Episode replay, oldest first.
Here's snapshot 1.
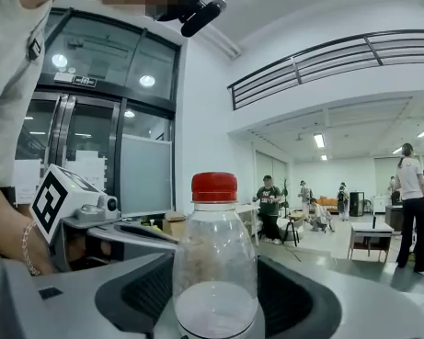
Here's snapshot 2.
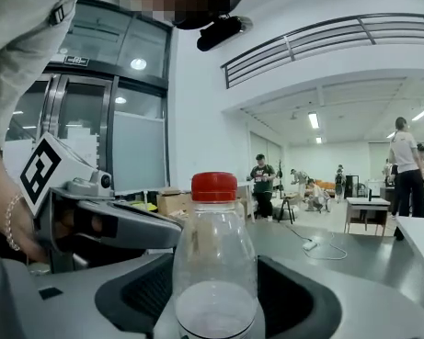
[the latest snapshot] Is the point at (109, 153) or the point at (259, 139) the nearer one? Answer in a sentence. Between the point at (109, 153) and the point at (259, 139), the one more in the foreground is the point at (109, 153).
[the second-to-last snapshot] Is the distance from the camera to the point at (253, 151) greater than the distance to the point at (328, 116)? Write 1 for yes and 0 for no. 1
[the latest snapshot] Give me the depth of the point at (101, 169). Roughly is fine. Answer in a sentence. The point at (101, 169) appears at a camera distance of 1.7m.
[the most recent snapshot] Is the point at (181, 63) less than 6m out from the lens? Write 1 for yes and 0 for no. 1
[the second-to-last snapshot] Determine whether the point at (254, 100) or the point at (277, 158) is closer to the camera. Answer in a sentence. Of the point at (254, 100) and the point at (277, 158), nearest the camera position is the point at (254, 100).
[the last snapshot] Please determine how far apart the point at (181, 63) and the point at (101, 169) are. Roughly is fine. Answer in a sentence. distance from the point at (181, 63) to the point at (101, 169) is roughly 2.3m
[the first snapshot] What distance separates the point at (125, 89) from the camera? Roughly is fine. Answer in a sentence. The image puts the point at (125, 89) at a depth of 2.0m.
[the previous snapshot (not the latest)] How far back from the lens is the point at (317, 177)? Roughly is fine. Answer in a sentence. The distance from the camera to the point at (317, 177) is 5.3m.
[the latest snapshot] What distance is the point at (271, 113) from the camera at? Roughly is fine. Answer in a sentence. Judging by eye, the point at (271, 113) is 3.6m from the camera.
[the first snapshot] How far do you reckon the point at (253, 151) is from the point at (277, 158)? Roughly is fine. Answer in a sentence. Measured point to point, the point at (253, 151) and the point at (277, 158) are 1.9m apart.
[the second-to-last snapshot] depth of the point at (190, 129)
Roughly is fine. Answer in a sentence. The distance between the camera and the point at (190, 129) comes out to 2.4m.
